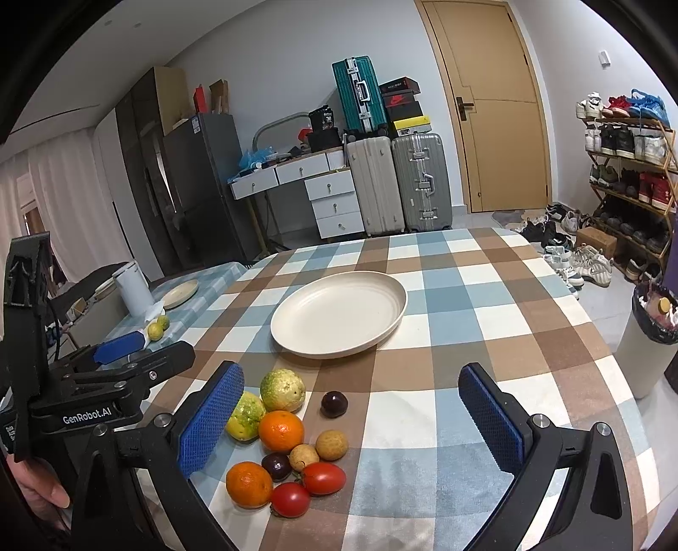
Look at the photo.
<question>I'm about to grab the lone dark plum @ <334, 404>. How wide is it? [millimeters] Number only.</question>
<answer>26</answer>
